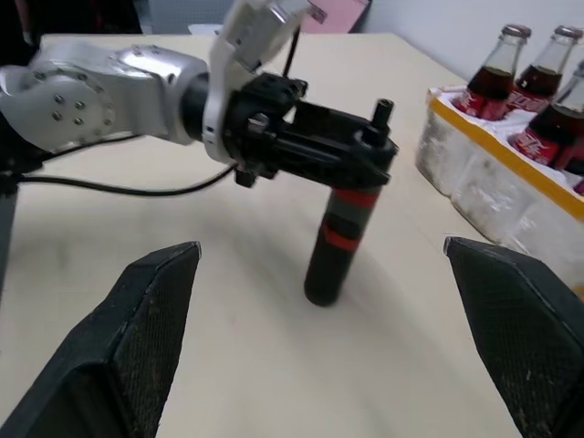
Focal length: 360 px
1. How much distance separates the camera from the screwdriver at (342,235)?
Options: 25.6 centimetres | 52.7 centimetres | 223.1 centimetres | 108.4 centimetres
25.6 centimetres
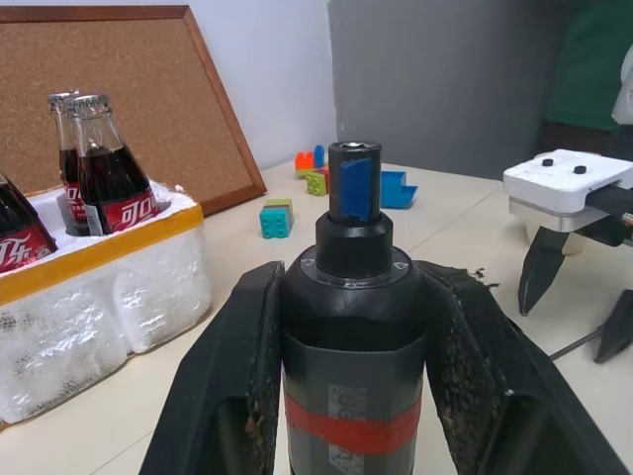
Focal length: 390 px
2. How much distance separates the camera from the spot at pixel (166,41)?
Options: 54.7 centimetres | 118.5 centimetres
54.7 centimetres
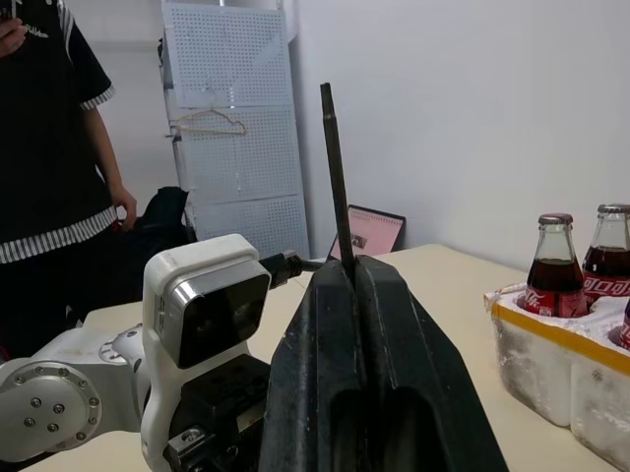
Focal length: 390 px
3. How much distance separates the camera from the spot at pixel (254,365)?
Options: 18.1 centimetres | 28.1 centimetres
18.1 centimetres
